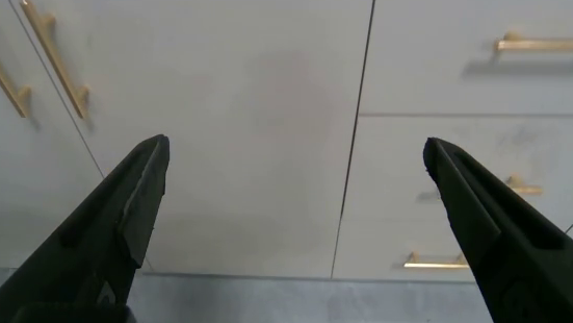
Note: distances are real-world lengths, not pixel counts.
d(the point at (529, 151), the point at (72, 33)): 63.8 cm
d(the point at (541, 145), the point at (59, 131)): 73.5 cm
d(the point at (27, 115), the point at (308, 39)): 46.0 cm
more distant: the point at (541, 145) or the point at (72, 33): the point at (541, 145)
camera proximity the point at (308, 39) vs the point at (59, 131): the point at (308, 39)
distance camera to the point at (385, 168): 53.3 cm
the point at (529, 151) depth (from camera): 49.0 cm
